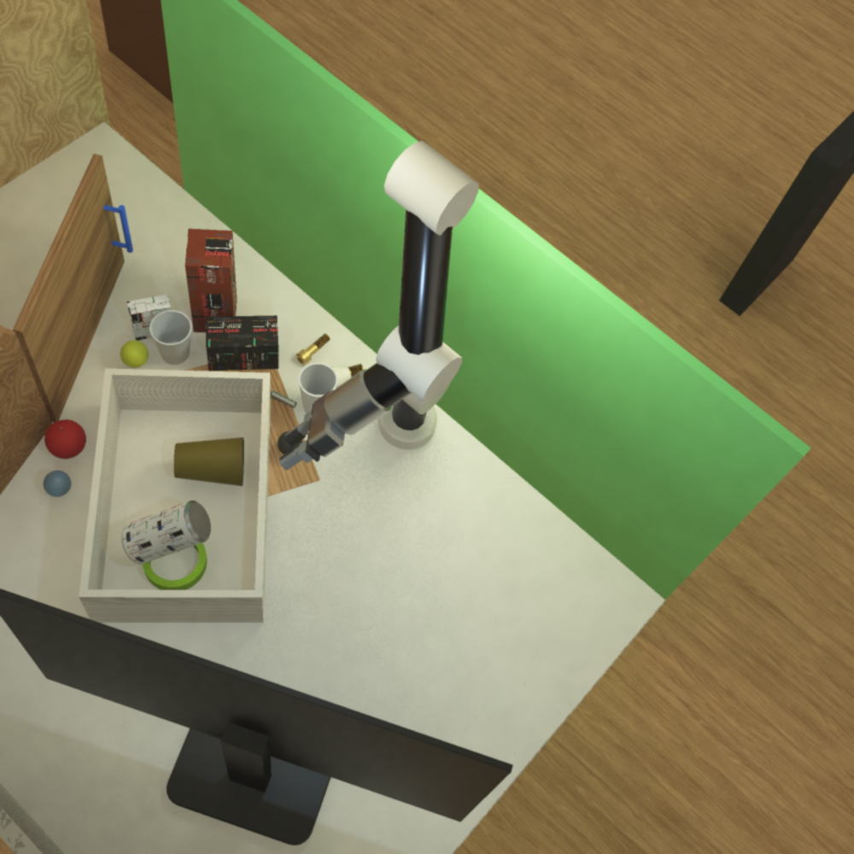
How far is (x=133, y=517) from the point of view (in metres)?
1.745

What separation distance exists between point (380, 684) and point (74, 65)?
4.005ft

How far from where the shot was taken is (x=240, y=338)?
1.834 m

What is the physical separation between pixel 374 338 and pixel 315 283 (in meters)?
0.179

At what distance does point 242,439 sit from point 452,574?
40.5 cm

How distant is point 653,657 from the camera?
237.7cm

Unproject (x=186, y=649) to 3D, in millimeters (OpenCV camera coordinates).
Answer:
(-368, 340, 1662)

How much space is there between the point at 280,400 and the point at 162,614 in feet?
1.396

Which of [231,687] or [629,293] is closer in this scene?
[231,687]

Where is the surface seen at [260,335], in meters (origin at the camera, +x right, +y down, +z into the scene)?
(-0.281, -0.156, 1.842)

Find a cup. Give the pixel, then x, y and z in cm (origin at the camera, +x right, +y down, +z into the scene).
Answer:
[211,461], at (-34.3, 5.5, 172.9)

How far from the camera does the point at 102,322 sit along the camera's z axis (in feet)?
6.267

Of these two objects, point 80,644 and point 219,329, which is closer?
point 80,644

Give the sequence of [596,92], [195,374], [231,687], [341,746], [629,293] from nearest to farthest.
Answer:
1. [231,687]
2. [341,746]
3. [195,374]
4. [629,293]
5. [596,92]

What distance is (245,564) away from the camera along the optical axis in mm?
1730

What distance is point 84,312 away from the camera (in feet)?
5.944

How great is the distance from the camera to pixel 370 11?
3194 millimetres

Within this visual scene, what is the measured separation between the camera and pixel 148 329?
6.169 feet

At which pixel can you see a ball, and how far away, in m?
[57, 483], 1.718 m
